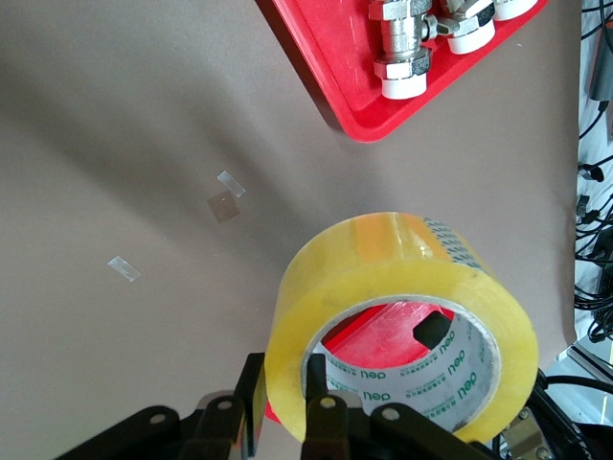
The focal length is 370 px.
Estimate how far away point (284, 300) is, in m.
0.145
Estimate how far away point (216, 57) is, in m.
0.296
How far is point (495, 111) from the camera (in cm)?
45.0
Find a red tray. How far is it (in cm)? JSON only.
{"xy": [335, 35], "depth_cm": 32.2}
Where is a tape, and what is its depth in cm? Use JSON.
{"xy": [471, 383], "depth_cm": 16.1}
